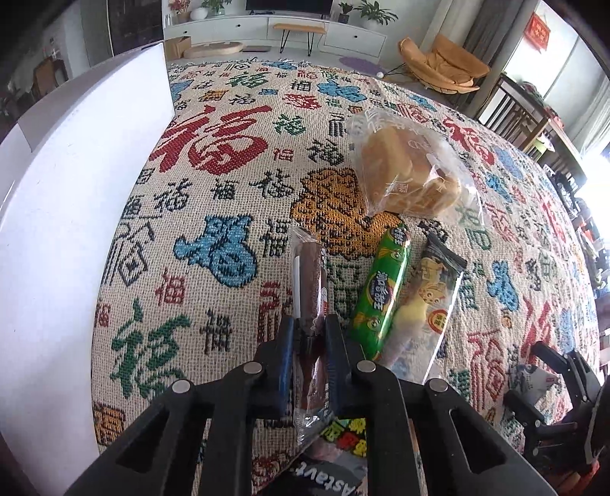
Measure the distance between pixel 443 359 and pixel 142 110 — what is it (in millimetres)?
316

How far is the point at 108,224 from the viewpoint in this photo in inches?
4.91

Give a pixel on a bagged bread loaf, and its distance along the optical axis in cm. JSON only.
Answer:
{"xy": [410, 179], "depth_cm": 14.1}

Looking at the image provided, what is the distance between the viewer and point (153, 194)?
0.153 meters

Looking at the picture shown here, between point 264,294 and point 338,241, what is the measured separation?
0.206 ft

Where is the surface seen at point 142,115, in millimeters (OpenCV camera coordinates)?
(-146, -129, 136)

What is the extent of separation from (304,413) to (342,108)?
30.5cm

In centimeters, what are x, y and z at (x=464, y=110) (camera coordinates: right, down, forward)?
(154.1, -150.0, 155.8)

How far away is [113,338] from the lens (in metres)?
0.108

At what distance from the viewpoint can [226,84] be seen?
0.797 ft

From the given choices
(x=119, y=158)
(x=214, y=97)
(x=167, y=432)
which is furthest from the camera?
(x=214, y=97)

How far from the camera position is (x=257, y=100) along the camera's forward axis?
0.739 ft

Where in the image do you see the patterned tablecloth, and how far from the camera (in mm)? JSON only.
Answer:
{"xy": [214, 214], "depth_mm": 155}

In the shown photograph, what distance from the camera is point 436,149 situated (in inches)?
5.83

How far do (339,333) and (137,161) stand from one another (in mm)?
209

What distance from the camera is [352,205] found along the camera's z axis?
0.177m

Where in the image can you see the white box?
[68, 214]

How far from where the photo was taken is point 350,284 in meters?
0.152

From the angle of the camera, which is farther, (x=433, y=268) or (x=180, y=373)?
(x=433, y=268)

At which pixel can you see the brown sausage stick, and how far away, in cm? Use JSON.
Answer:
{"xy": [309, 289], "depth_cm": 12.0}

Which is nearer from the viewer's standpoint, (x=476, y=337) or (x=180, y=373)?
(x=180, y=373)
